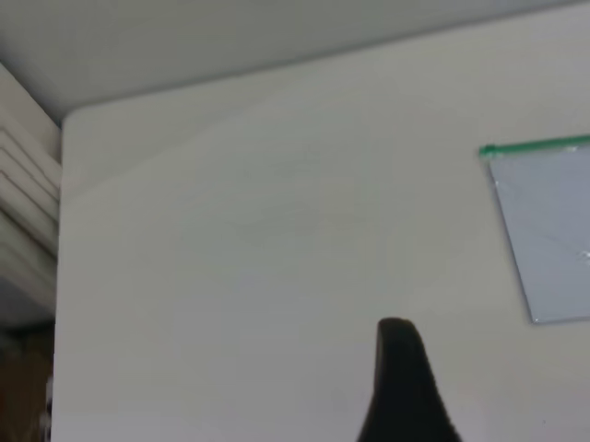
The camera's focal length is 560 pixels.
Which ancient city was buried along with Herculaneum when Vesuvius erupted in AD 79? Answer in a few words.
The Roman city of Pompeii
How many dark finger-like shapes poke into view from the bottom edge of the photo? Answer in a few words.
Just one
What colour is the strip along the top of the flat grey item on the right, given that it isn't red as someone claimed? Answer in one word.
Green
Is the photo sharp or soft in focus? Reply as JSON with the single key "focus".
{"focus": "soft"}
Estimate depth: the point at (451, 329). Measure in centimeters. Round it. Number only.
63
